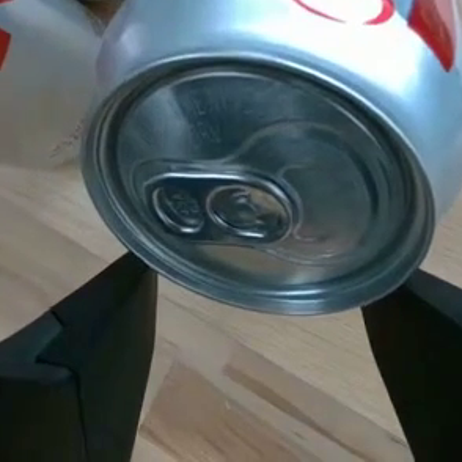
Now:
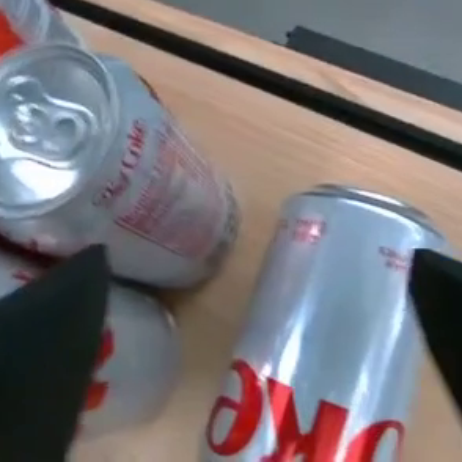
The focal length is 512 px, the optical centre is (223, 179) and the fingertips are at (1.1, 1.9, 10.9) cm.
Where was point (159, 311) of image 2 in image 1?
[87, 17]
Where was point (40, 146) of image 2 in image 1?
out of view
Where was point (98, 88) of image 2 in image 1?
out of view
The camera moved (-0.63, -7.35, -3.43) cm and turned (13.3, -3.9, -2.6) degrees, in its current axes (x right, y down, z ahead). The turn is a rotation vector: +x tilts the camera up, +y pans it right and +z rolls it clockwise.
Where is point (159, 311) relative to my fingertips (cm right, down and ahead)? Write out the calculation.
In image 1: (87, 17)
Lens distortion: small
Without the rotation = (87, 17) rotated by (-13.3, 3.9, 2.6) degrees = (133, 137)
Disparity in y = 137 - 311 = -174 px
Pixels from centre = 137 - 179 = -42 px
Depth = (focal length * move down - pixels from centre * move ahead) / disparity = (512 * (-7.35) - (-42) * (-3.43)) / (-174) = (-3763.2 - 144.06) / (-174) = -3907.26 / (-174) = 22.5 cm
Right of the camera = (x - centre x) * depth / focal length = (159 - 223) * 22.5 / 512 = -2.8 cm
Down from the camera = (y - centre y) * depth / focal length = (311 - 179) * 22.5 / 512 = 5.8 cm
Offset = (right, down, depth) - fingertips = (-2.8, 5.8, 22.5) - (1.1, 1.9, 10.9) = (-3.9, 3.9, 11.6) cm
Between the fingers? no
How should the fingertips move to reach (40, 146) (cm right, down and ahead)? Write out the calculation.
In image 1: out of view, so can't triangulate
Depth ≈ 14.4 cm
Right of the camera = (x - centre x) * depth / focal length = (40 - 223) * 14.4 / 512 = -5.1 cm
Down from the camera = (y - centre y) * depth / focal length = (146 - 179) * 14.4 / 512 = -0.9 cm
Offset = (right, down, depth) - fingertips = (-5.1, -0.9, 14.4) - (1.1, 1.9, 10.9) = (-6.2, -2.8, 3.5) cm
Between the fingers? no
